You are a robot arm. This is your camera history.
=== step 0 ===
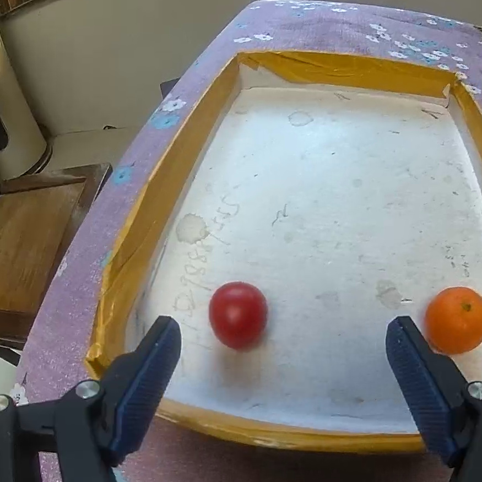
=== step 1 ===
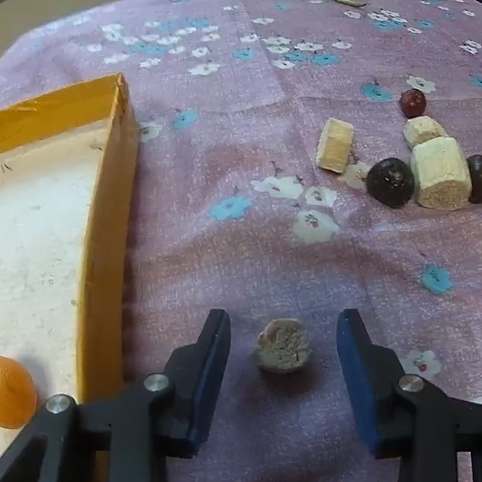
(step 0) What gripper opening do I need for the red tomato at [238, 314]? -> I'd put it at 1.1 inches.
